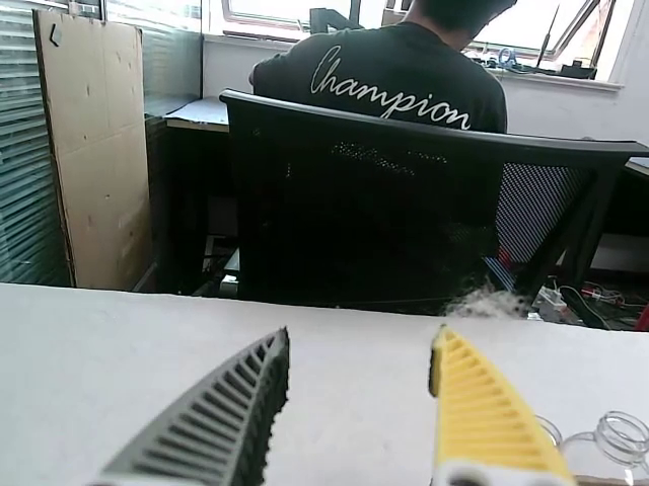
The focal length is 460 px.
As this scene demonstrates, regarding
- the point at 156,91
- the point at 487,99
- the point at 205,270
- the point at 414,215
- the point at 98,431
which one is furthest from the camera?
the point at 205,270

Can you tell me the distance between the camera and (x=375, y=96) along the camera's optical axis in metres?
0.728

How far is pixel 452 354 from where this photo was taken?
4.55 inches

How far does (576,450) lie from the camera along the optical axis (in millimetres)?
209

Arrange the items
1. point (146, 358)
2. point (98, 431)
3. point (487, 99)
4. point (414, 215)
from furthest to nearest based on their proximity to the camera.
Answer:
point (487, 99)
point (414, 215)
point (146, 358)
point (98, 431)

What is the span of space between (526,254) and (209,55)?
1.593 m

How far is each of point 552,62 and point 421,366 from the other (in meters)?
2.160

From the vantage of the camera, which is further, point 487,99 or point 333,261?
point 487,99

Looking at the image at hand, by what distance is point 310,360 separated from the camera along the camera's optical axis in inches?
15.09

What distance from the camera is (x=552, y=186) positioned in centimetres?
53.6

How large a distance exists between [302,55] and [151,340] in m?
0.554

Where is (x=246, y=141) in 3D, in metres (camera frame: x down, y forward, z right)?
(-0.118, 0.523, -0.090)

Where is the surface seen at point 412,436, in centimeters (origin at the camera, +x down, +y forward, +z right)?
(13.5, 32.1, 6.1)

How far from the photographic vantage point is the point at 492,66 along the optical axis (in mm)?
1909

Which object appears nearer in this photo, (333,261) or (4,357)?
(4,357)

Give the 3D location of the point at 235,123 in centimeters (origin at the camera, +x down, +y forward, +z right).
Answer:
(-13.4, 50.7, -9.9)

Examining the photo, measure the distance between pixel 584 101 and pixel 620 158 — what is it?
175.9cm

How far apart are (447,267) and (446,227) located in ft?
0.252

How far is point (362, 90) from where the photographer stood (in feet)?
2.387

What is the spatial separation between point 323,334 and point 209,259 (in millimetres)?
1524

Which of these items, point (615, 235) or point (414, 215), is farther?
point (615, 235)

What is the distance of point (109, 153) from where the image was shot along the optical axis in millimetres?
1064

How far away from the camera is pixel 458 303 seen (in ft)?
2.219
